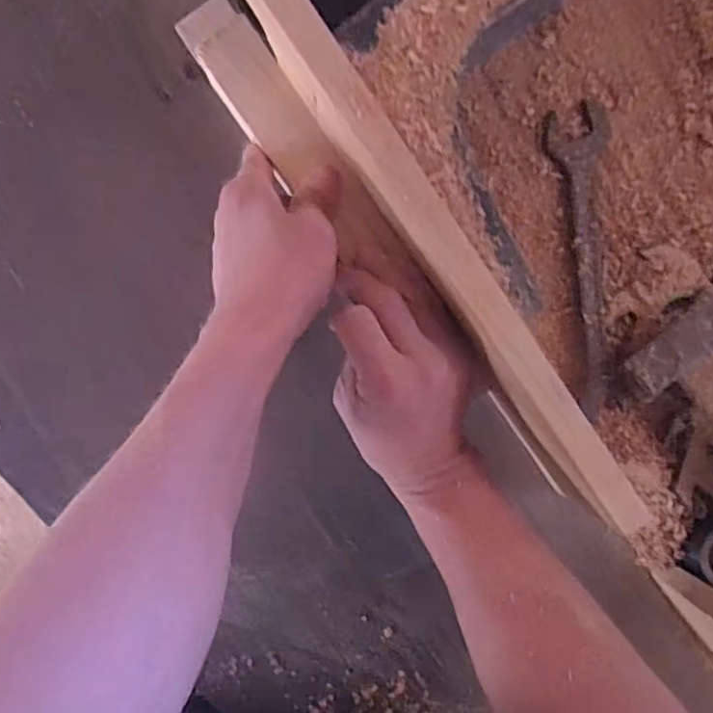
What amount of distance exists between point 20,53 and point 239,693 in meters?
0.48

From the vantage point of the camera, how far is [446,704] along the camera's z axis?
46.3 centimetres

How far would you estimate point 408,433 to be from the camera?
1.200 ft

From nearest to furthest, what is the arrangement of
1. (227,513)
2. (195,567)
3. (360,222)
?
1. (195,567)
2. (227,513)
3. (360,222)

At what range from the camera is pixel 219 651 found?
46.1 cm

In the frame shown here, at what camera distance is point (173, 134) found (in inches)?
18.18

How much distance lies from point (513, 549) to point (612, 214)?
0.839 ft

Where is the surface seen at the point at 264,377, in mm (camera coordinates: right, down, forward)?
(-49, 13, 336)

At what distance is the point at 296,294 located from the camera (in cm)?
35.1

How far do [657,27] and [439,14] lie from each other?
211 millimetres

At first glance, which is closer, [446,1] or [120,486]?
[120,486]

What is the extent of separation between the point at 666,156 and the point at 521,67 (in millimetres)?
121

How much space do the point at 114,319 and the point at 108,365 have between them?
0.03 m

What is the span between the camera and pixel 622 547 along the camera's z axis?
45.7 centimetres

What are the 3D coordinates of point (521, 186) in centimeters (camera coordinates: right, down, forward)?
(11.9, -11.9, 45.9)

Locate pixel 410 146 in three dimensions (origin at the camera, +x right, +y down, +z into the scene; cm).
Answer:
(2.9, -10.6, 33.7)

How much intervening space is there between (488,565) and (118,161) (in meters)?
0.37

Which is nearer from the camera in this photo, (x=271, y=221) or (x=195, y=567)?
(x=195, y=567)

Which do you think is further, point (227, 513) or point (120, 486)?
point (227, 513)

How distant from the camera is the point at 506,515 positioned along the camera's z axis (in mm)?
372

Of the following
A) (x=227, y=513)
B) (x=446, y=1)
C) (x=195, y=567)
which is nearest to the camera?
(x=195, y=567)

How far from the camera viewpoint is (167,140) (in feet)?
1.51

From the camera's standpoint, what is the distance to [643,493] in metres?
0.46
